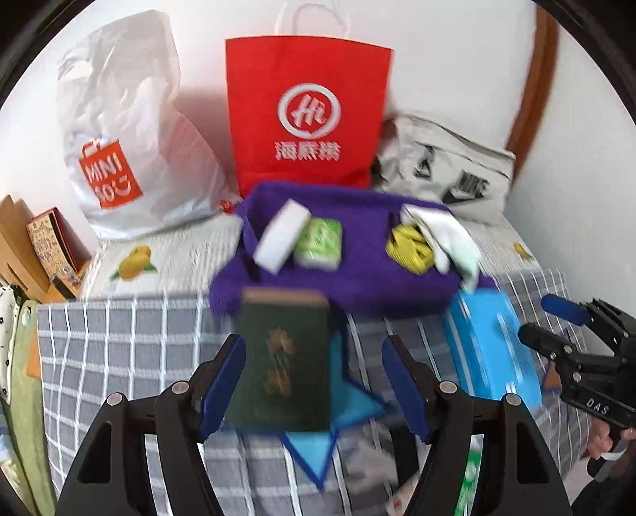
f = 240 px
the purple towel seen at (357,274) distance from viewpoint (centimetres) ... 30.4
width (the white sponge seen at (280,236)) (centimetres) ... 3.7
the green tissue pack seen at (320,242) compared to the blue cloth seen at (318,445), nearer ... blue cloth
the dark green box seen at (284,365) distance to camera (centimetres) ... 17.2
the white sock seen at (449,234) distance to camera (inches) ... 10.8
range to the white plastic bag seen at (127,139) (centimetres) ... 18.2
